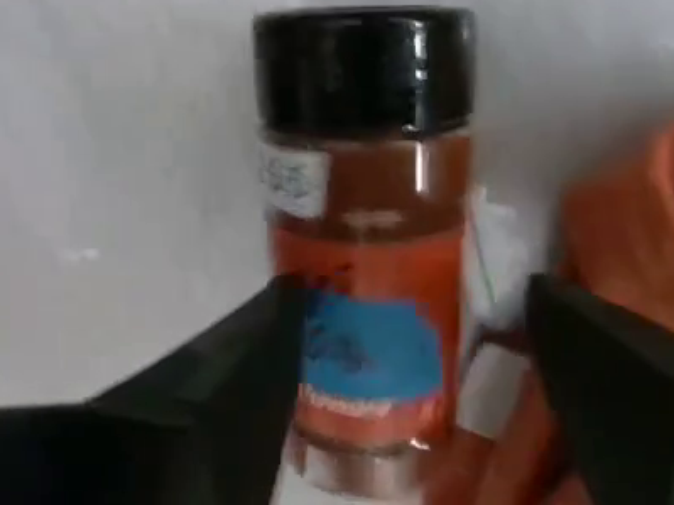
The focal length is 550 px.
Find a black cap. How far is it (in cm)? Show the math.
Position in the image: (364, 66)
Edges: (364, 7), (364, 135)
Apparent size = 135 - 7 = 128 px
True size ≈ 2.1 cm
Distance from the camera = focal length * true size / apparent size = 550 * 2.1 / 128 = 9.0 cm
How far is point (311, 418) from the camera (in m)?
0.105
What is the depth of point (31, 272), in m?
0.169
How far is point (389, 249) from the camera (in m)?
0.096
